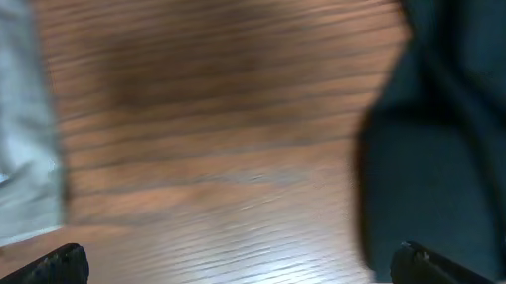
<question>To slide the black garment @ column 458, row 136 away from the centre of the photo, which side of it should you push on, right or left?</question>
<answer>left</answer>
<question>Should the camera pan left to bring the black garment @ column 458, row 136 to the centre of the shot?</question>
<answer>no</answer>
